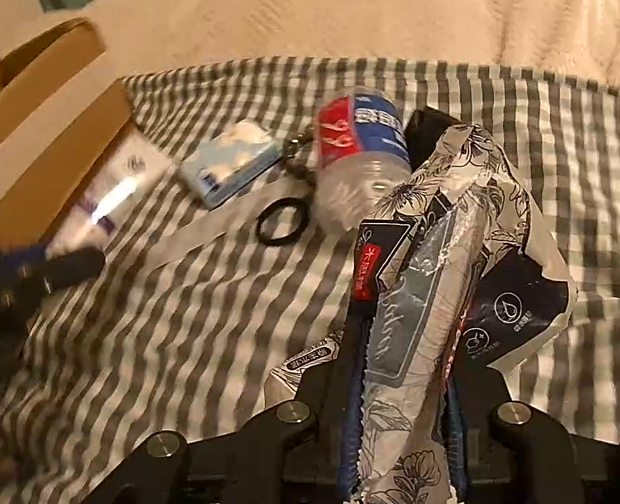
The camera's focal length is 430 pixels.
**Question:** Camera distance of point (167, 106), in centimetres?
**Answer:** About 42.4 centimetres from the camera.

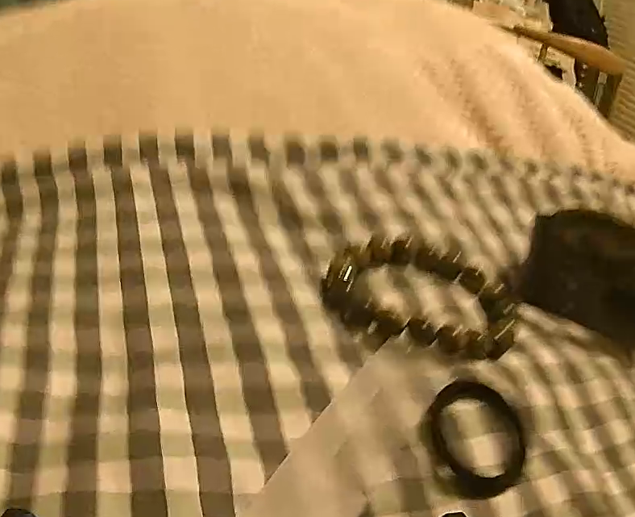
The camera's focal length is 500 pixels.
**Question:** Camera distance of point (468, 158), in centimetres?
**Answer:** About 27.5 centimetres from the camera.

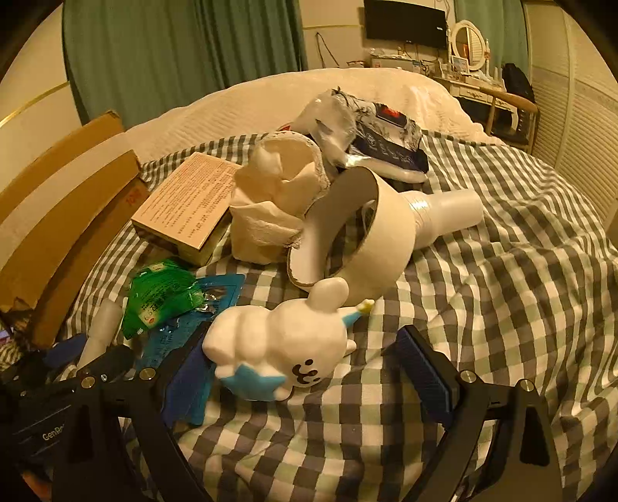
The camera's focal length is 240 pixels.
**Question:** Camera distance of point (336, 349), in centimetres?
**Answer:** About 9.2 centimetres from the camera.

